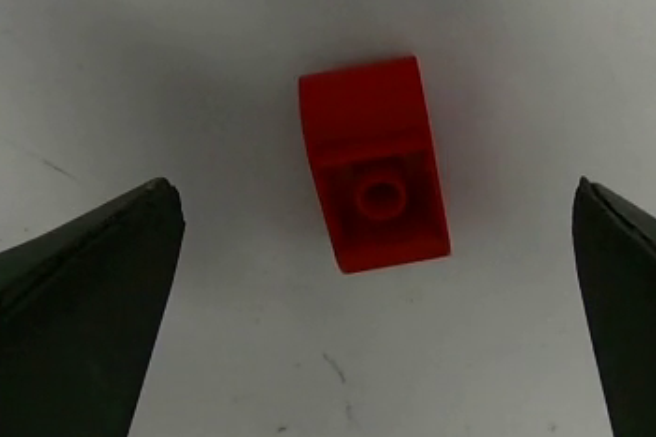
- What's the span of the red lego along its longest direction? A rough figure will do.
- Probably 57 mm.
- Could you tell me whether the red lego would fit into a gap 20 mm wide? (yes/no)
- no
